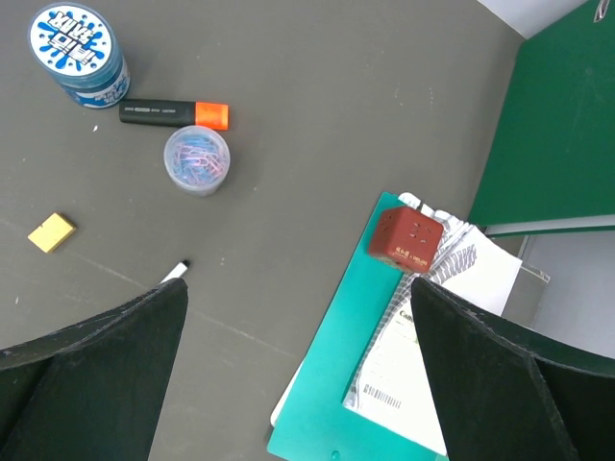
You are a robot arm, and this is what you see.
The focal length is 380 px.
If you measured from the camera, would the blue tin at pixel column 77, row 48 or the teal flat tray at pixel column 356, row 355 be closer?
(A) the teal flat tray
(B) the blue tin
B
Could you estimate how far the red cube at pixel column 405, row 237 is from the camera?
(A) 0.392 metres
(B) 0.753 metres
A
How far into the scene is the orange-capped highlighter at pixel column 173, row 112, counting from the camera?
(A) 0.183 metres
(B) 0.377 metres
B
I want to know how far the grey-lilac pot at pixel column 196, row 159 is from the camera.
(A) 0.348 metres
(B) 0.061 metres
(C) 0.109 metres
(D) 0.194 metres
A
